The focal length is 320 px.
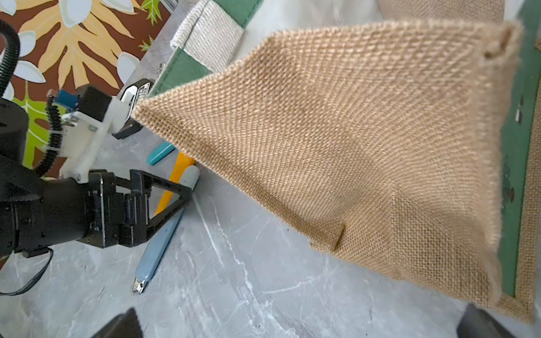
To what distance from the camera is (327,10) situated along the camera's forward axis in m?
0.268

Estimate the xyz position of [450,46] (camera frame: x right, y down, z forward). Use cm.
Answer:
(4.9, -3.1, 8.4)

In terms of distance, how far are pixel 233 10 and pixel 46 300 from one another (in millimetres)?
510

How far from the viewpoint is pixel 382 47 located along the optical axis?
0.100m

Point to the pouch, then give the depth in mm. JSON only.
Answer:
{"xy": [356, 139], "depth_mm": 185}

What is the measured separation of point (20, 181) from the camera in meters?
0.261

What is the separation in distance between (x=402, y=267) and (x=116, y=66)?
2.513 ft

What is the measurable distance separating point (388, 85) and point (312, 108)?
51mm

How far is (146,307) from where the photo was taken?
16.17 inches

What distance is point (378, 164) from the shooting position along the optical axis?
8.10 inches

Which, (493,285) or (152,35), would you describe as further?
(152,35)

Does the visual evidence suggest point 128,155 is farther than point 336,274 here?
Yes

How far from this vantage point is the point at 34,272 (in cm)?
56.4

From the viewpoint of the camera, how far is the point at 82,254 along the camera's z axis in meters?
0.523

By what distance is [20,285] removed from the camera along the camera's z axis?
1.852 feet

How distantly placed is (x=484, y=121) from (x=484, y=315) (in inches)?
1.89

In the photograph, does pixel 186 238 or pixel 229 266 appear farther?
pixel 186 238

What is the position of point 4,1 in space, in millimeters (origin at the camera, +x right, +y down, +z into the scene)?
(-481, -287, 604)
